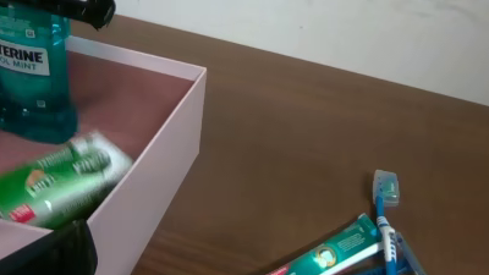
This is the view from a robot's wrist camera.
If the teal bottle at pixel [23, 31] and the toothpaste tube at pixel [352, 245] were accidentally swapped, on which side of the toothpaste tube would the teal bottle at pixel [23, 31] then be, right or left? Right.
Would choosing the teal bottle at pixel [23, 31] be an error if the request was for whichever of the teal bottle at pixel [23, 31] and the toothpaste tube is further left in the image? No.
